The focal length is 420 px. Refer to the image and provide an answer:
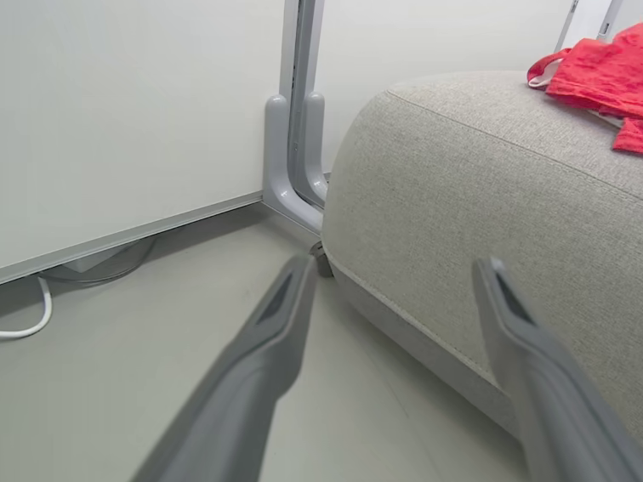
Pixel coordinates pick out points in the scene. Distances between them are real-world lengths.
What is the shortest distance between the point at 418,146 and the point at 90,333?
0.458m

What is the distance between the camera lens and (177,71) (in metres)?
0.551

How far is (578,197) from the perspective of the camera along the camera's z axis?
29.0 centimetres

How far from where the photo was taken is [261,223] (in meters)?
0.801

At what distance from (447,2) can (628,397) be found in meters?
0.808

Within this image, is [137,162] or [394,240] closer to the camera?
[394,240]

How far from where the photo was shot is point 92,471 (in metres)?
0.430

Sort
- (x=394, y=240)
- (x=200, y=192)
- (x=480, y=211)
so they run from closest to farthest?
(x=480, y=211)
(x=394, y=240)
(x=200, y=192)

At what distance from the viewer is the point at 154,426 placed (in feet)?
1.538

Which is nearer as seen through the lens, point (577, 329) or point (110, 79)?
point (577, 329)

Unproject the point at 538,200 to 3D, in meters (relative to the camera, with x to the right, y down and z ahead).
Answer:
(0.174, -0.033, 0.310)

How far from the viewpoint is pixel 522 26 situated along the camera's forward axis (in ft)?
3.447

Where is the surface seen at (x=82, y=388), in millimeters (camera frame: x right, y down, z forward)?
(-254, 160, 503)

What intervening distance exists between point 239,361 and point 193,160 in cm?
58.9

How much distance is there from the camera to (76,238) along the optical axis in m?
0.575

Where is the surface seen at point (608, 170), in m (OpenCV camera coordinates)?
(0.223, -0.056, 0.288)

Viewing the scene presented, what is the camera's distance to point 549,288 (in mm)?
311

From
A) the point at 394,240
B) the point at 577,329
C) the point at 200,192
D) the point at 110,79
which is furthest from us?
the point at 200,192

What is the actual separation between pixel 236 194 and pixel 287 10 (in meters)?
0.288

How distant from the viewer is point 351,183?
46.8 cm

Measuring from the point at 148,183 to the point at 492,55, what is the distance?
35.47 inches

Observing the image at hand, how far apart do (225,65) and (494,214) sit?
0.429 m

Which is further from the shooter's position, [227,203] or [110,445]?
[227,203]
